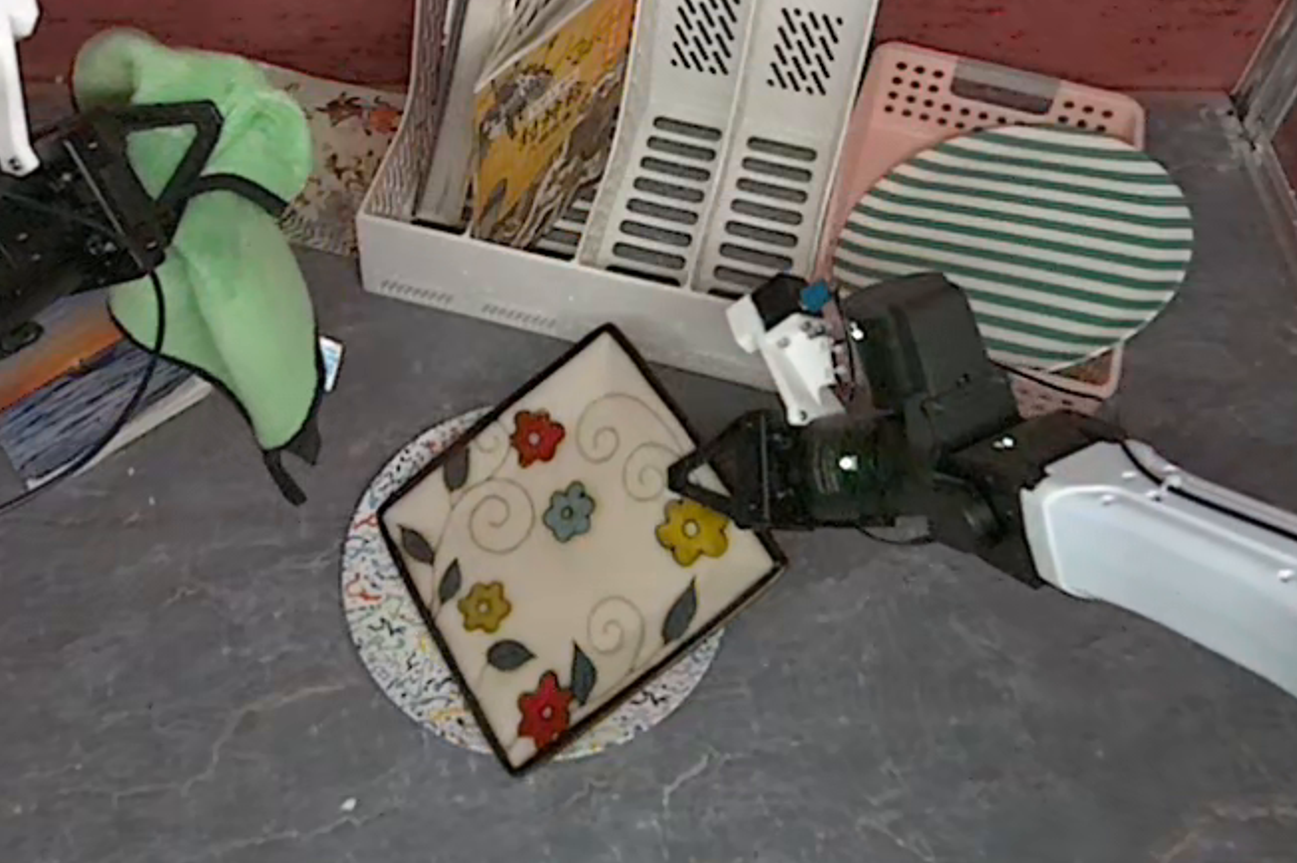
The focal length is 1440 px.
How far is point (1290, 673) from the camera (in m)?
0.533
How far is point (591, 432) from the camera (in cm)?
93.3
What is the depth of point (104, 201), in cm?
55.9
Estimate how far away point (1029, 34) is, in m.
1.229
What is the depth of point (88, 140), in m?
0.557
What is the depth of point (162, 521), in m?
0.982
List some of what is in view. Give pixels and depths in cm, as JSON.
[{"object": "yellow magazine in organizer", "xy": [538, 122], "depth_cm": 101.1}]
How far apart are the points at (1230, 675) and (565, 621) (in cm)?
42.9
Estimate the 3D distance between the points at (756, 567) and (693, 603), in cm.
4.4
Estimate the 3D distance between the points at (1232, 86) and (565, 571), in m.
0.782
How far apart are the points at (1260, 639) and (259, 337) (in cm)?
44.0
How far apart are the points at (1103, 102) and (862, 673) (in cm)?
49.9
